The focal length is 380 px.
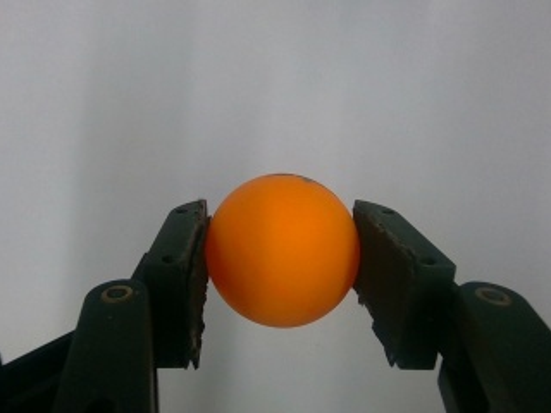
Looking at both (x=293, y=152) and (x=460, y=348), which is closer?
(x=460, y=348)

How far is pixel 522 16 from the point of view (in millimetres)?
228

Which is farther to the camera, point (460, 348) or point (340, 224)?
point (340, 224)

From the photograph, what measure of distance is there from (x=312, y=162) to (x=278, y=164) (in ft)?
0.069

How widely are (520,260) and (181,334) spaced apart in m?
0.223

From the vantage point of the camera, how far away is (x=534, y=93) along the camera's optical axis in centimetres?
22.6

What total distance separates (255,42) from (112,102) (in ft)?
0.333

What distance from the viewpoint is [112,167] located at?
9.40 inches

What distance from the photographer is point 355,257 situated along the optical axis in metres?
0.086

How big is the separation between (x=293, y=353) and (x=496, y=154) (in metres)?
0.169

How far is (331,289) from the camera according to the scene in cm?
8.1

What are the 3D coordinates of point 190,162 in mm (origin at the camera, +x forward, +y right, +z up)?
(236, -55, 28)

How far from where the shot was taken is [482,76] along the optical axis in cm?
22.8

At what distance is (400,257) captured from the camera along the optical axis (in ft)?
0.229

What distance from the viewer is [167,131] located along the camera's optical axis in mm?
238

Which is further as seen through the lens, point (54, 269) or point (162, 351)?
point (54, 269)

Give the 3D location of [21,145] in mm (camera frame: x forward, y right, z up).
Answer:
(243, -174, 42)
